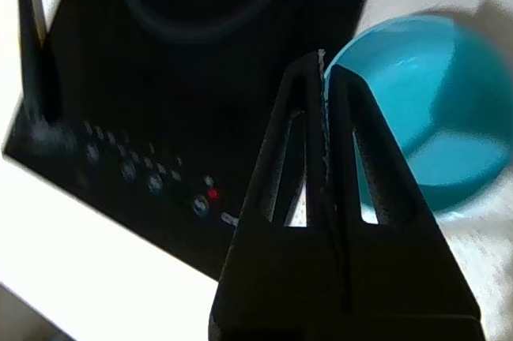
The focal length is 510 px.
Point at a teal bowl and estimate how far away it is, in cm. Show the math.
Position in the image: (435, 108)
Endpoints: (391, 20), (496, 178)
Span in the image = √((496 − 391)² + (178 − 20)²) = 190 px
Physical span ≈ 10.5 cm
Distance from the camera = focal length × physical span ÷ span in the image = 510 × 10.5 ÷ 190 = 28.2 cm
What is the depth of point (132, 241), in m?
0.402
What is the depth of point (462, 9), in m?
0.325
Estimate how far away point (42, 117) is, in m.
0.471
